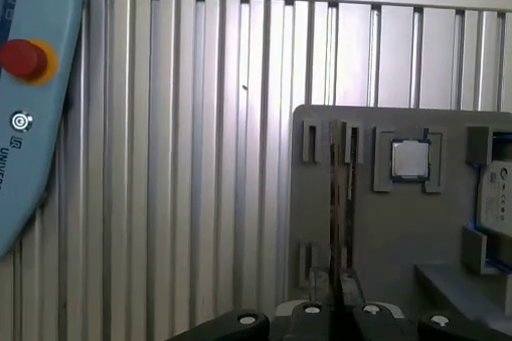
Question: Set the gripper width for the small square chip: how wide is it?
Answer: A gripper closing on the small square chip needs an opening of about 3.3 cm.

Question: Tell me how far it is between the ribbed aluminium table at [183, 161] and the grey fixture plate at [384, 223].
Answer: The estimated distance from the grey fixture plate to the ribbed aluminium table is 19.1 cm.

